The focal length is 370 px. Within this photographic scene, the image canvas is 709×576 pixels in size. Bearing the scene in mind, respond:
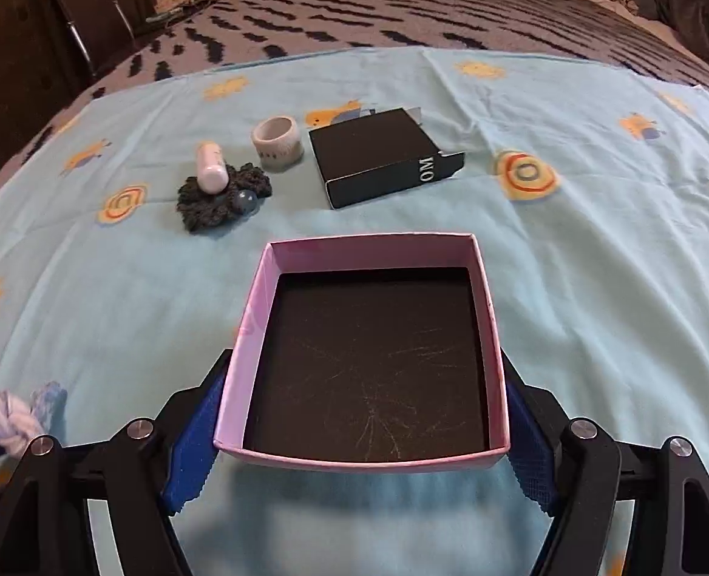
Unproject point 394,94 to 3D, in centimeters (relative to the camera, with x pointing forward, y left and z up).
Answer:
(30.4, -3.6, 17.3)

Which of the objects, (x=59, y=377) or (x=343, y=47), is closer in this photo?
(x=59, y=377)

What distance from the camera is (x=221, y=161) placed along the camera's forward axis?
0.741 ft

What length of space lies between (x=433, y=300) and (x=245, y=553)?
0.115 meters

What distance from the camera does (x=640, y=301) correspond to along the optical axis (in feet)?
0.453

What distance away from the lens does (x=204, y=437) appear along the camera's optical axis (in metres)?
0.085

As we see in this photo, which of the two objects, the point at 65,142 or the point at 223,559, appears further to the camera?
the point at 65,142

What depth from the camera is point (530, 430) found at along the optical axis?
77mm

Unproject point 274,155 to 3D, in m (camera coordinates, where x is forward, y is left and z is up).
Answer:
(0.244, 0.056, 0.092)

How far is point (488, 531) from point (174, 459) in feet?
0.331

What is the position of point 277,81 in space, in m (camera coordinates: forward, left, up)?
(0.359, 0.086, 0.225)

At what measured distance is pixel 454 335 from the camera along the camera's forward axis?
0.115 metres

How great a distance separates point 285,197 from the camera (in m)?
0.225

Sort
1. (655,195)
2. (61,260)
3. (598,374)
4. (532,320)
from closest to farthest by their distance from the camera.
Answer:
(598,374), (532,320), (655,195), (61,260)

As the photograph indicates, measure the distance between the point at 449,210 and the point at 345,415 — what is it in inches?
5.39

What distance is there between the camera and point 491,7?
1.983 feet

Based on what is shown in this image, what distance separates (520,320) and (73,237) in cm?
30.2

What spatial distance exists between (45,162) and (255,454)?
475 mm

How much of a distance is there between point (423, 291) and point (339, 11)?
77.2 centimetres

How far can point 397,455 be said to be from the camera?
0.094m

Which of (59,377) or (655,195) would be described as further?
(655,195)

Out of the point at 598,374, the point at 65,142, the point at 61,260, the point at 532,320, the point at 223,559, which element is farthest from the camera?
the point at 65,142

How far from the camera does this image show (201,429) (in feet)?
0.276
